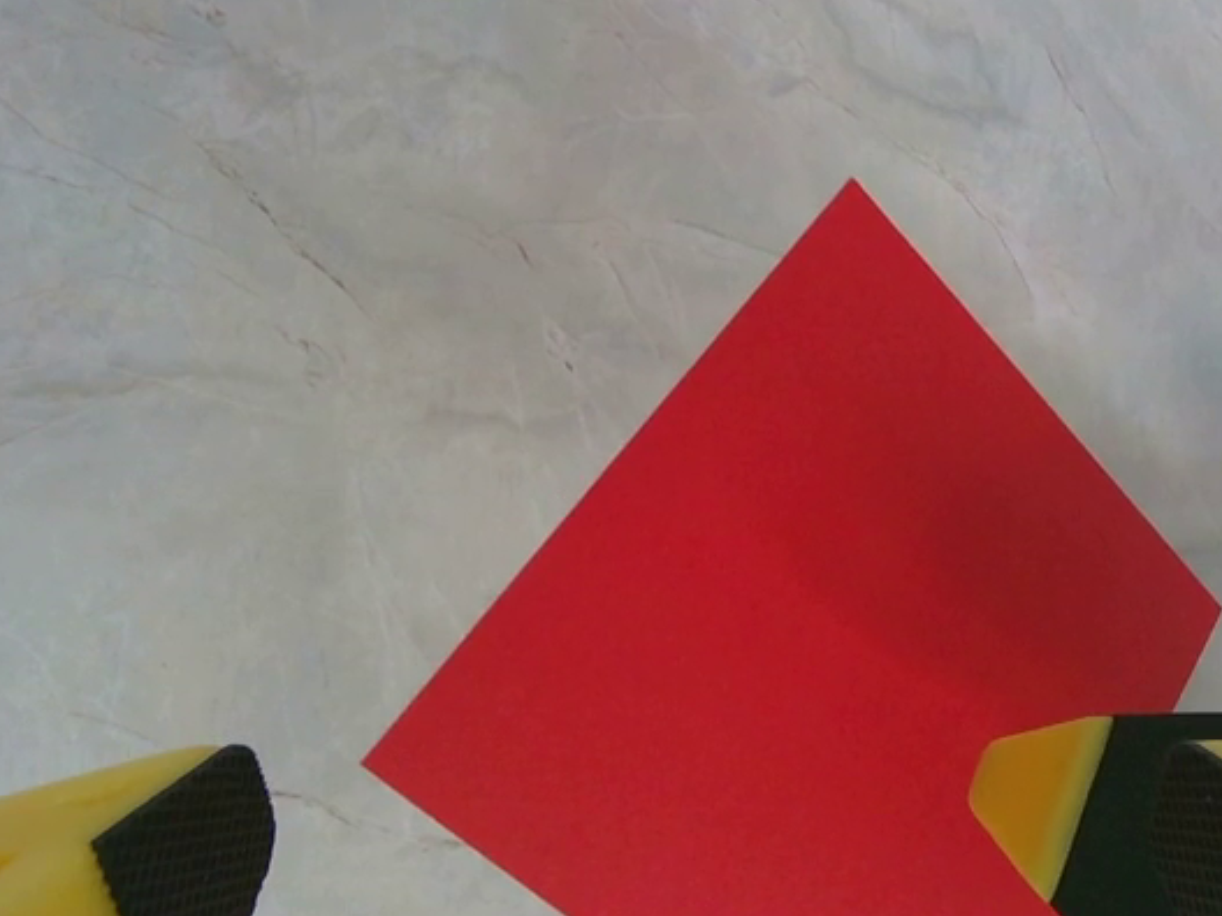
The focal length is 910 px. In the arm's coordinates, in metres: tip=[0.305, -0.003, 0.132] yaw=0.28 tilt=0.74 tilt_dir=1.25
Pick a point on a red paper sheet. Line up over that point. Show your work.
Red paper sheet: pixel (849, 569)
Going straight down, the gripper lands at: (459, 677)
Error right in the image ≈ 0.101 m
Error up in the image ≈ 0.022 m
Image right, in the arm's axes = (cos(yaw), sin(yaw)) = (cos(0.28), sin(0.28)) = (0.961, 0.276)
Image up, in the arm's axes = (-sin(yaw), cos(yaw)) = (-0.276, 0.961)
Move = error right × image right + error up × image up = 0.101 × (0.961, 0.276) + 0.022 × (-0.276, 0.961) = (0.091, 0.049) m
Target = tip + move = (0.305, -0.003) + (0.091, 0.049) = (0.396, 0.046) m
Distance to move = √(0.091² + 0.049²) = 0.103 m
Lined up to begin with (within 0.02 m)? 0.103 ≥ 0.02, so no
